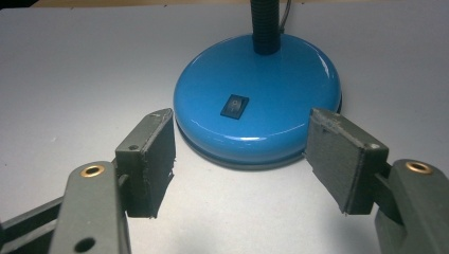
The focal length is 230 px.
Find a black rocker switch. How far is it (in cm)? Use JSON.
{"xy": [235, 105], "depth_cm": 17.5}
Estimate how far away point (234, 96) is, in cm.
18.1
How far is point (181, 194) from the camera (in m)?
0.168
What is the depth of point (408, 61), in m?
0.207
